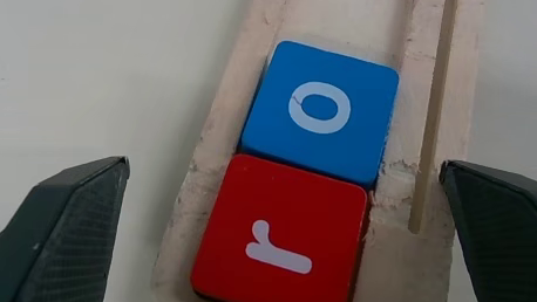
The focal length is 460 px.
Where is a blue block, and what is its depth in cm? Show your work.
Position in the image: (319, 116)
Edge pixels: (258, 92), (388, 130)
Apparent size = sqrt((388 - 258)^2 + (130 - 92)^2) = 135 px
Actual size ≈ 3.1 cm
Distance from the camera = focal length * actual size / apparent size = 460 * 3.1 / 135 = 10.6 cm
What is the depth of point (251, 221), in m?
0.097
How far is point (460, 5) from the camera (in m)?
0.124
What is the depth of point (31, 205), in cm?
7.1
